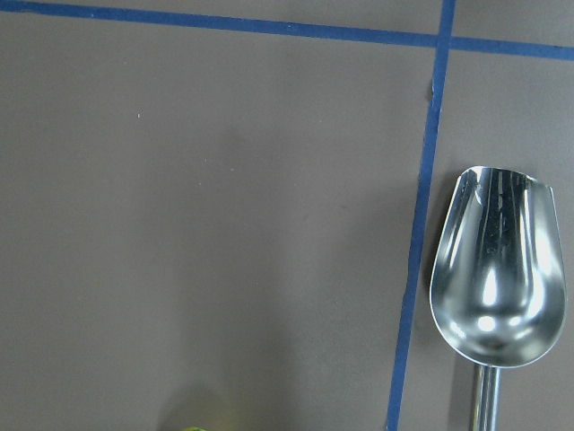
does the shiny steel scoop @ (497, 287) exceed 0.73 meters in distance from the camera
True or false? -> False
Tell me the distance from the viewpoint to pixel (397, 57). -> That's 32.8 centimeters.
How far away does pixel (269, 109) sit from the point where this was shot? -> Close to 33.8 centimeters.
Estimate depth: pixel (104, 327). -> Somewhere near 36.1 centimeters.
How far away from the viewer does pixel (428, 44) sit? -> Approximately 32.6 centimeters.
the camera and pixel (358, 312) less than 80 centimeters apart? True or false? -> True
